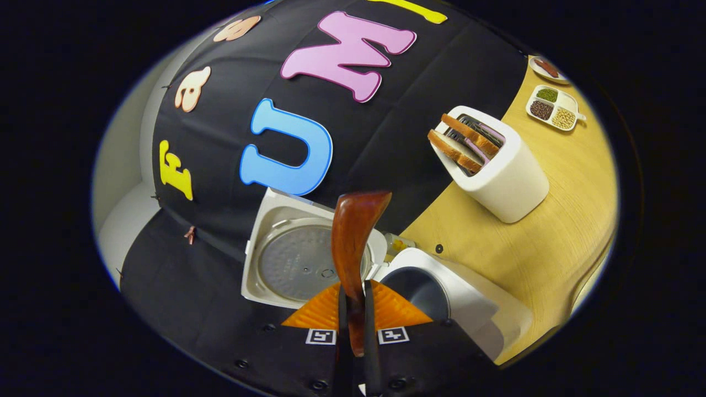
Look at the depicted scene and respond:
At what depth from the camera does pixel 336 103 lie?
42.2 cm

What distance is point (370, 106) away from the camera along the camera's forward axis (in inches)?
16.69

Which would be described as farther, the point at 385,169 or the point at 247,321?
the point at 247,321

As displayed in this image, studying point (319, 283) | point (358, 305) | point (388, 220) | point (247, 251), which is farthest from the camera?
point (388, 220)

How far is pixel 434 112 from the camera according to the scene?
0.412 meters

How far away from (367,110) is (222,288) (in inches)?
44.22

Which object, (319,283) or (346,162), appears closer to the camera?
(319,283)

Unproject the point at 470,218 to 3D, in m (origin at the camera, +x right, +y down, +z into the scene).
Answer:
(0.285, 0.044, 0.364)

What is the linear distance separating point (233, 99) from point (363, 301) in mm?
682

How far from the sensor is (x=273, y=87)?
1.260 feet

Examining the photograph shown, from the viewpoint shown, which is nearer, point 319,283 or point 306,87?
point 319,283

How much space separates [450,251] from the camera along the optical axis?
1.249 feet

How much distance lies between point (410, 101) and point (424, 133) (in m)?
0.116

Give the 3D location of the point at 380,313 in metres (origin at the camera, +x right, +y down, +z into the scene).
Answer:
(0.017, 0.076, 0.087)

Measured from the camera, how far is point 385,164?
0.513 m

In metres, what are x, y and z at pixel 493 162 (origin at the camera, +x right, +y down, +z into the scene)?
(0.188, -0.061, 0.177)

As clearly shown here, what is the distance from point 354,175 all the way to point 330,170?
0.249 feet

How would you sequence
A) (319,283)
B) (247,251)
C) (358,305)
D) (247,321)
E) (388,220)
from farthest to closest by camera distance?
(247,321)
(388,220)
(319,283)
(247,251)
(358,305)

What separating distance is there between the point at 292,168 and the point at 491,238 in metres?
0.564

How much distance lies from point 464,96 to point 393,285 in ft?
1.973

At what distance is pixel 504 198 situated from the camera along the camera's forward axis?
0.188 meters

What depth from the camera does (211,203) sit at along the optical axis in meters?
0.526

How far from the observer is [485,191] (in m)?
0.195
